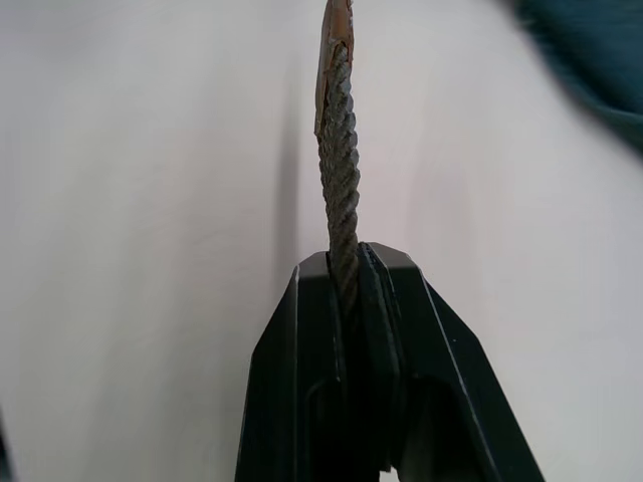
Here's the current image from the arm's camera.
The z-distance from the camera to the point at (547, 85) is 7.3 inches.
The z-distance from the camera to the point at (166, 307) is 6.0 inches.
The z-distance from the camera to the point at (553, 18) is 7.8 inches.
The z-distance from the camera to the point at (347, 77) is 3.1 inches.
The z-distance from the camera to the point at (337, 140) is 3.0 inches.
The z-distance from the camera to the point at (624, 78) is 7.2 inches.
